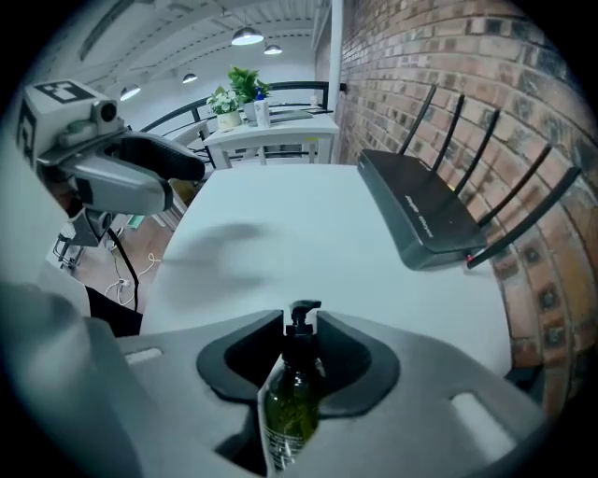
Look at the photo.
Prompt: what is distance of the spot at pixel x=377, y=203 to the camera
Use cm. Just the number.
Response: 22

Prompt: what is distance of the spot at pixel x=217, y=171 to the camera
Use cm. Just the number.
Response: 30

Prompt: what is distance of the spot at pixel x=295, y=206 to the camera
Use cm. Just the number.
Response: 22

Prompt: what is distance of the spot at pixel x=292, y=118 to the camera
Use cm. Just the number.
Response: 56

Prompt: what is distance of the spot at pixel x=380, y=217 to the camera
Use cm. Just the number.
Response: 20

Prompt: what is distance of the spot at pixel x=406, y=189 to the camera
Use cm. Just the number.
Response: 18

